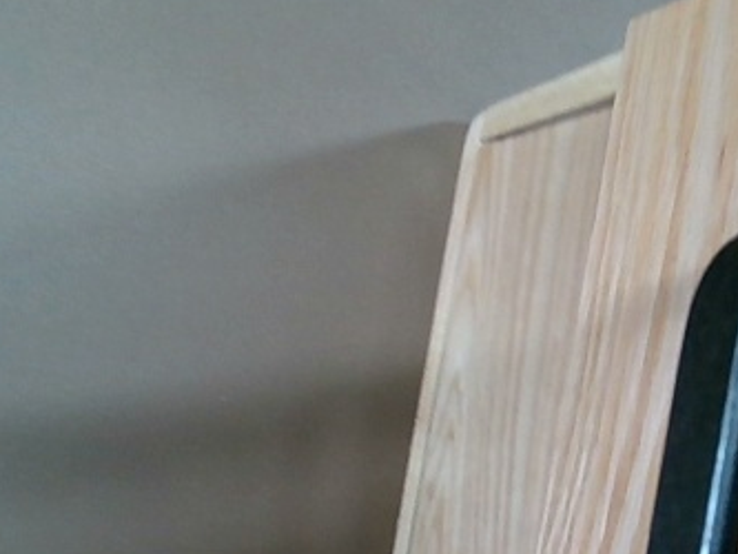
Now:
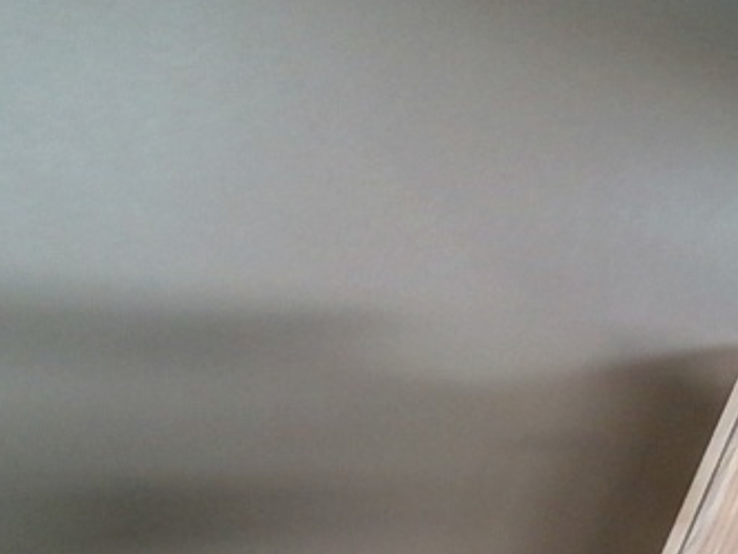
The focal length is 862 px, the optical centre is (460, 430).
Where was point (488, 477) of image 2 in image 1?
[30, 423]
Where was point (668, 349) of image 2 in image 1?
[321, 159]
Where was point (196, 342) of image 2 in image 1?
out of view
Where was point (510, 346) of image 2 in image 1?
out of view
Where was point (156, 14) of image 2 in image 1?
out of view
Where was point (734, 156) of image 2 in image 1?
out of view
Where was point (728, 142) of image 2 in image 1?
out of view
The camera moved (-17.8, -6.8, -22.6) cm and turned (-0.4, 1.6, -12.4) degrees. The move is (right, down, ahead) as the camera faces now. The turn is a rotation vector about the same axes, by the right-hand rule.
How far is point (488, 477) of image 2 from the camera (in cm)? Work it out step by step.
In image 1: (30, 423)
Lens distortion: small
With the camera's turn undone = (30, 423) rotated by (0.4, -1.6, 12.4) degrees = (12, 321)
Parallax in x = 12 - 488 = -476 px
Pixels from centre = 12 - 460 = -448 px
Depth = (focal length · move right - pixels from centre · move ahead) / parallax = (862 · (-17.8) - (-448) · (-22.6)) / (-476) = (-15343.6 - 10124.8) / (-476) = -25468.4 / (-476) = 53.5 cm
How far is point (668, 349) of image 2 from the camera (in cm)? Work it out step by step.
In image 1: (321, 159)
Lens distortion: small
With the camera's turn undone = (321, 159) rotated by (0.4, -1.6, 12.4) degrees = (359, 125)
Parallax in x = 359 - 668 = -309 px
Pixels from centre = 359 - 460 = -101 px
Depth = (focal length · move right - pixels from centre · move ahead) / parallax = (862 · (-17.8) - (-101) · (-22.6)) / (-309) = (-15343.6 - 2282.6) / (-309) = -17626.2 / (-309) = 57.0 cm
